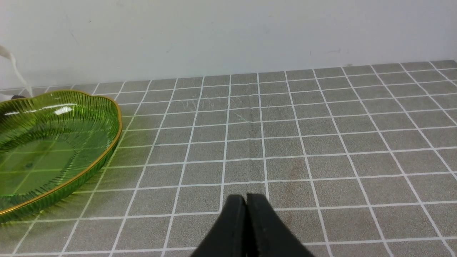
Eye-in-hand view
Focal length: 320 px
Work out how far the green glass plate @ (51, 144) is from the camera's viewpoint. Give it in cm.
42.9 cm.
